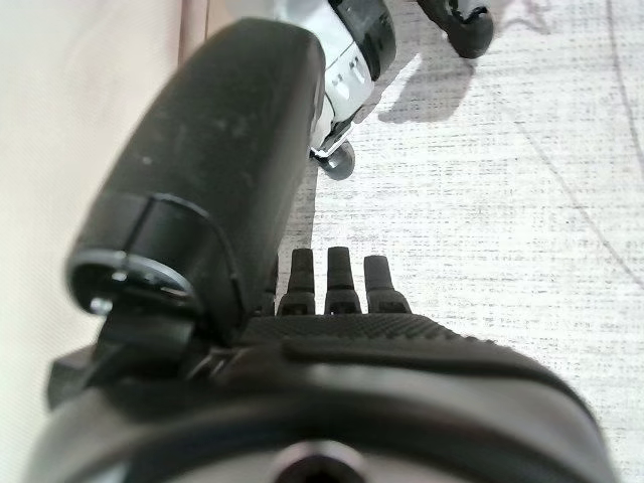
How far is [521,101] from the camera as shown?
20.78 inches

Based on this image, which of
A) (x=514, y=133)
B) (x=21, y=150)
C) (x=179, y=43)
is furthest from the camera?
(x=514, y=133)

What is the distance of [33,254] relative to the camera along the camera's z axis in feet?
0.792

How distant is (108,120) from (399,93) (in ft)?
1.619

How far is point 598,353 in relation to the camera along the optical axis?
1.796ft

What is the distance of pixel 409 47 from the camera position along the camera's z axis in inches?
21.93

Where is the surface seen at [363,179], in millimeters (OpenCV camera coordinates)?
(130, -118, 597)

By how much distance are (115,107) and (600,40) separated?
729 millimetres

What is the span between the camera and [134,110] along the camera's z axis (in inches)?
11.44

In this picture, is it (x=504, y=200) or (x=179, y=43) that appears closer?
(x=179, y=43)

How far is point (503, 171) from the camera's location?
54.6 centimetres

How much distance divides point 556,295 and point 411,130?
39.9cm

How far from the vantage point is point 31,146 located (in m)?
0.234

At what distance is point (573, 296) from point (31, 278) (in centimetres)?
77.1

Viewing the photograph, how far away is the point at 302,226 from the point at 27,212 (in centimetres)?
45.3

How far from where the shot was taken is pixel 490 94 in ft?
1.763

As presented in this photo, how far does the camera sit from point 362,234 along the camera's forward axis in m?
0.609

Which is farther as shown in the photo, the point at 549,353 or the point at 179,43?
the point at 549,353

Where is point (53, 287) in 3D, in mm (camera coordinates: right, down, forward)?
(-201, 39, 252)

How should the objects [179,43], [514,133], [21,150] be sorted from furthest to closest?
[514,133], [179,43], [21,150]

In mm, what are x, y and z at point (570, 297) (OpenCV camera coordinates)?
(489, 104, 546)

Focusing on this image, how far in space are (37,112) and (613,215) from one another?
0.796 meters

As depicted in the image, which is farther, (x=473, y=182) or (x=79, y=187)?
(x=473, y=182)
